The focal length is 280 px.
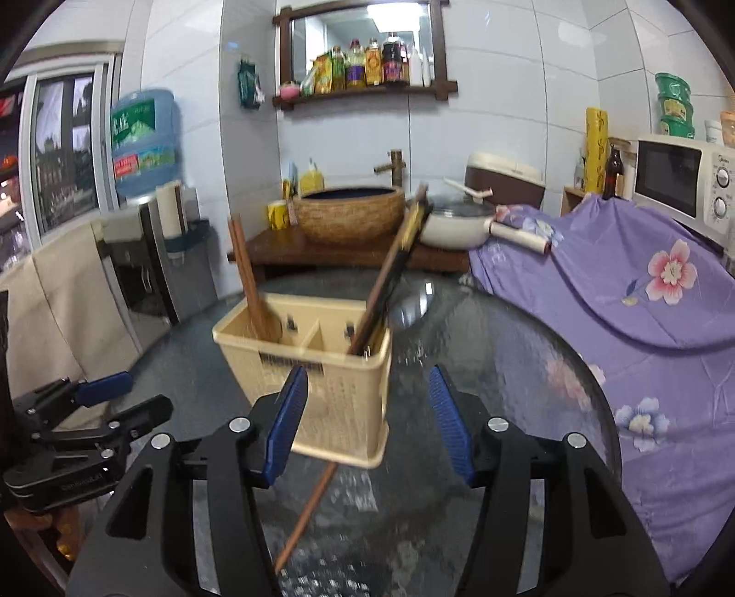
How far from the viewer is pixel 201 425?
29.3cm

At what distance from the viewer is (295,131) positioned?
1085mm

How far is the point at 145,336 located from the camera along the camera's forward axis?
0.900 metres

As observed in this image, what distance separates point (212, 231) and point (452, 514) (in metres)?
1.096

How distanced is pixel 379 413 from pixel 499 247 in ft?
2.167

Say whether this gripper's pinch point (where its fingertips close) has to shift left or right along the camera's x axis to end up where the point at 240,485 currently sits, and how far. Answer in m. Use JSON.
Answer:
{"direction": "left", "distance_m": 0.032}

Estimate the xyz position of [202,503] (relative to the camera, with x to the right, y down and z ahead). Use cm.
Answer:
(-17.3, 21.8, 19.8)

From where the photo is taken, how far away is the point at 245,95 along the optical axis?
76.9 centimetres

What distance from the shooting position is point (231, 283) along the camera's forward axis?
3.409 feet

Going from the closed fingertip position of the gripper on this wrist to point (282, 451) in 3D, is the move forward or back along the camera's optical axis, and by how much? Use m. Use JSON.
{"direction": "back", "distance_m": 0.054}

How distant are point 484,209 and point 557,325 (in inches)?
15.10

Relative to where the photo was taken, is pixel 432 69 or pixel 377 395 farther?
pixel 432 69

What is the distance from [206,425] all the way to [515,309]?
1.851 ft

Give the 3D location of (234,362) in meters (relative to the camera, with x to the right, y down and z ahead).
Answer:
(-0.112, 0.056, 0.216)

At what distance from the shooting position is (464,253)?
779mm

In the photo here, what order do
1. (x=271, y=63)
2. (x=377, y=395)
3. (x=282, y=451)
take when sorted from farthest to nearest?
(x=271, y=63) > (x=377, y=395) > (x=282, y=451)

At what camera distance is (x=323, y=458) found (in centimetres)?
26.4

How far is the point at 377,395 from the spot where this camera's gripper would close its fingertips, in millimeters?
82

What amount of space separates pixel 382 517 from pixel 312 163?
1.217 metres

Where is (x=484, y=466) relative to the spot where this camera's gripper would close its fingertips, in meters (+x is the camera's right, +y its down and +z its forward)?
(0.031, 0.010, -0.067)

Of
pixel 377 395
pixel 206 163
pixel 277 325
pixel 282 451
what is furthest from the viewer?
pixel 206 163

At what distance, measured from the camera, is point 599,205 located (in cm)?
68.5

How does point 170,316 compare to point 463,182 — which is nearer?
point 170,316

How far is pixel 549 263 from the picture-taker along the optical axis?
0.622m

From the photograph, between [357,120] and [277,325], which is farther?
[357,120]

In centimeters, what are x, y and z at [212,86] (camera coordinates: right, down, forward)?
(-53.4, -72.8, 66.4)

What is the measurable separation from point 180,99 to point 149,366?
0.972 metres
